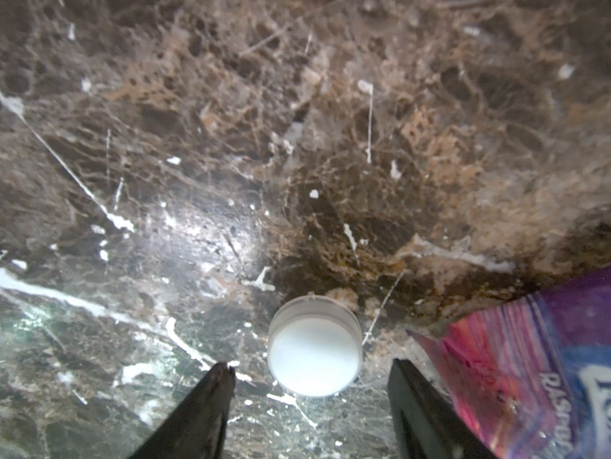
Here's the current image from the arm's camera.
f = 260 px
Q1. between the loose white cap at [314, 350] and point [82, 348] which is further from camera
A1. Point [82, 348] is more distant.

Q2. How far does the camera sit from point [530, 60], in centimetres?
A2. Point [530, 60] sits about 7.7 centimetres away.

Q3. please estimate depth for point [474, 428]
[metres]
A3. Maybe 0.081 metres.

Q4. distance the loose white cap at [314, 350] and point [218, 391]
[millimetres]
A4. They're about 38 millimetres apart.

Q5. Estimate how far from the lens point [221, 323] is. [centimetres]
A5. Its depth is about 11.7 centimetres.

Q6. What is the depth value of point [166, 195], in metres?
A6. Approximately 0.098 metres.

